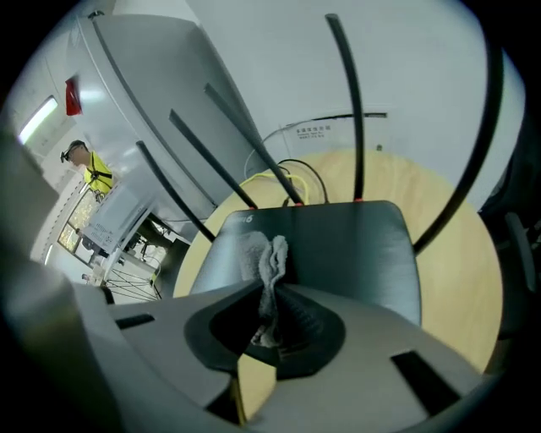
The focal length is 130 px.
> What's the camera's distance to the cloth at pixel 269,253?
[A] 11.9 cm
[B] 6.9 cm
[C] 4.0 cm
A
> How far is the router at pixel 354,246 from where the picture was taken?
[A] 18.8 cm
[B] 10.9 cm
B
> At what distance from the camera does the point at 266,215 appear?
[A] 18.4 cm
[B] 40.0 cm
A
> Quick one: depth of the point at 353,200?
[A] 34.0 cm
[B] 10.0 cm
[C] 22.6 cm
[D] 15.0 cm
D
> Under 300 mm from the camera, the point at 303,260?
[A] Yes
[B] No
A
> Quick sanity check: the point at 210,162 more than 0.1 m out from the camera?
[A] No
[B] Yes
B
